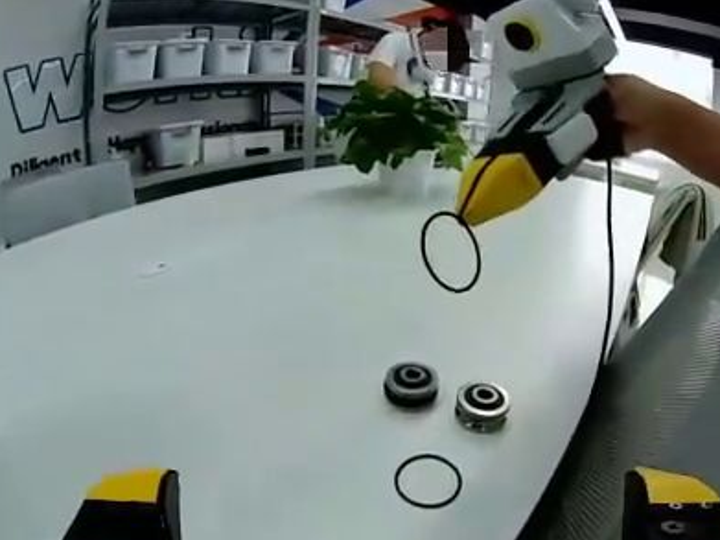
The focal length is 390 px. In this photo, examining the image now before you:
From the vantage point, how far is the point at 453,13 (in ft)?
13.73

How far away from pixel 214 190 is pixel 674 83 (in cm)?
583.4

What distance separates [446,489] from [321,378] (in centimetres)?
14.7

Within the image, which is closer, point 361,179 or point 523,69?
point 523,69

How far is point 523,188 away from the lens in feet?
0.65

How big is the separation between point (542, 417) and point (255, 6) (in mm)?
2809

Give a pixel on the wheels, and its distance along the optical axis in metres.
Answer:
(409,386), 0.288 metres

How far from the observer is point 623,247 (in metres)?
0.67

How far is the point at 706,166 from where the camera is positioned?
21.6 cm

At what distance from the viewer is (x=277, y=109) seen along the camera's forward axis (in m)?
2.92

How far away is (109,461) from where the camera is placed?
22.3 cm

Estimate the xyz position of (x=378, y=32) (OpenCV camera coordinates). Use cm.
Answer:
(8.9, -212.7, 303.5)

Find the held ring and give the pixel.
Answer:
(452, 249)

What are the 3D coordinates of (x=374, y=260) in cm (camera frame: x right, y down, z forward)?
(2.1, -1.4, 57.9)

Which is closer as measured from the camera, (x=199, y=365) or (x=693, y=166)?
(x=693, y=166)

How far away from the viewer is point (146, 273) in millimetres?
550

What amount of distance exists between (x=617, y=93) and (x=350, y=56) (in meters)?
3.01

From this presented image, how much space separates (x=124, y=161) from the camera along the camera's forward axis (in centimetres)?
103.5

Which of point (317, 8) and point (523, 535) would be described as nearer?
point (523, 535)
